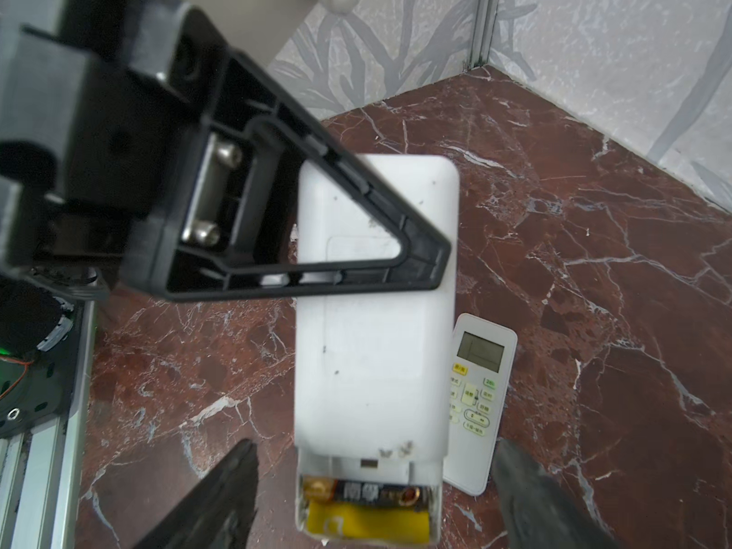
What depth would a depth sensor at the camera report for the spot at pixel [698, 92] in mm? 372
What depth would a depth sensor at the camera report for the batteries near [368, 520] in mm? 100
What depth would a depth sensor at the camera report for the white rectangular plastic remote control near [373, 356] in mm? 99
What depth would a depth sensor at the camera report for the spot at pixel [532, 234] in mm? 361
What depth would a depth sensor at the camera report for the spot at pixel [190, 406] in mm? 288
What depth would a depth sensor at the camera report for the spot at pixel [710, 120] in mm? 369
